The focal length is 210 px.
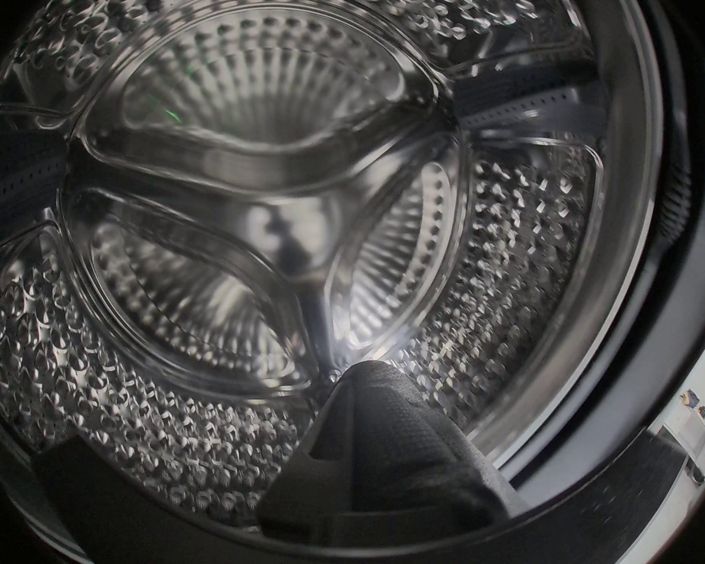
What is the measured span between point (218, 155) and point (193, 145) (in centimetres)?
2.4

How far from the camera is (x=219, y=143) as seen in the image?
0.127m

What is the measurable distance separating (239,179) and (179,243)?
75mm

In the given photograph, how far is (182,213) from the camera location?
0.132 metres

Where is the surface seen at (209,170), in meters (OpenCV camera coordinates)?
(-0.114, -0.087, 0.129)

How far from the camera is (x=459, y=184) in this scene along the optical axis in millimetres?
248

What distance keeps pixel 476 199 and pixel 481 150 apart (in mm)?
70

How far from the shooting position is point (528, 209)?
190mm

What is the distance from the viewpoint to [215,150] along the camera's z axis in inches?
4.99

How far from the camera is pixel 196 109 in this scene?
111mm

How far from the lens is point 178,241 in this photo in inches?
5.52

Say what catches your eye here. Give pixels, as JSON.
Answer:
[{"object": "stainless drum", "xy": [277, 230]}]

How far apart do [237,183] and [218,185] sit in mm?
17

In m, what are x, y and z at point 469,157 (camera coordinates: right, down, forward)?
(0.160, -0.169, 0.228)

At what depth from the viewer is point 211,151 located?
0.126 meters
